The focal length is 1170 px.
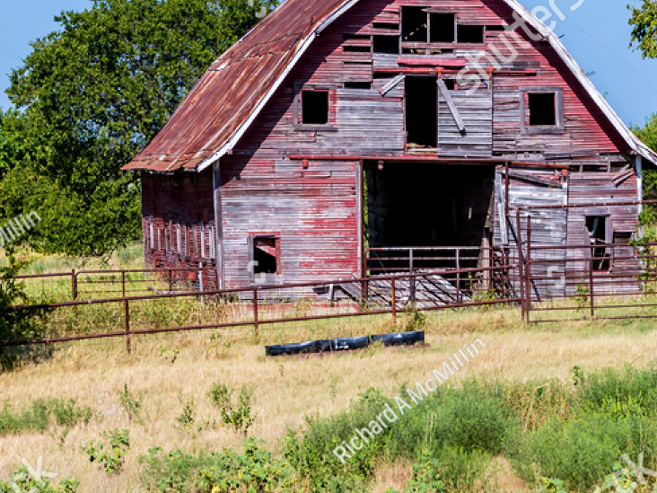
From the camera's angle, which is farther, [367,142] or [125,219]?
[125,219]

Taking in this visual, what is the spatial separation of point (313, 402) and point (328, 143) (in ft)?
38.5

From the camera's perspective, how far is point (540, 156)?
87.4 feet

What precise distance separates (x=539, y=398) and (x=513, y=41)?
49.3ft

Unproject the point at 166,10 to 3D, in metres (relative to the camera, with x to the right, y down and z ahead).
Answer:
(-5.32, -7.73, 38.33)

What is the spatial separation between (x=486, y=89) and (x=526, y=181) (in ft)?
7.35

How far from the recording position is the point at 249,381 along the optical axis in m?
16.3

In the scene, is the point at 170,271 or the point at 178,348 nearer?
the point at 178,348

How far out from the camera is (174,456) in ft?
34.8

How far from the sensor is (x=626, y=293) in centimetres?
2388

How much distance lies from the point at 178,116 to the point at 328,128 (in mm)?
8304

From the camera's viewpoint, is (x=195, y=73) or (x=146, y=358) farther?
(x=195, y=73)

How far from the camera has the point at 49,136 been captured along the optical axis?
3864 cm

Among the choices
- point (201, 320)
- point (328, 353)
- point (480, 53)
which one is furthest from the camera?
point (480, 53)

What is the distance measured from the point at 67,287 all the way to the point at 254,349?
34.8ft

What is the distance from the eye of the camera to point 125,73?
38.8 metres

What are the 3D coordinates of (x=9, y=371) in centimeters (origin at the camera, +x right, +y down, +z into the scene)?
(-504, 197, 1810)

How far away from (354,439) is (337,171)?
48.8 ft

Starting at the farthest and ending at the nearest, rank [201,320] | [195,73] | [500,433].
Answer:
[195,73] > [201,320] > [500,433]

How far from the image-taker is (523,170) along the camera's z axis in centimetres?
2664

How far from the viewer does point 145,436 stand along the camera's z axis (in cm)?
1296

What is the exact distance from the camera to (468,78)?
2637cm

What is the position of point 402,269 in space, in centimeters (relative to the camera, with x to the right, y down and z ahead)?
(181, 58, 2891)
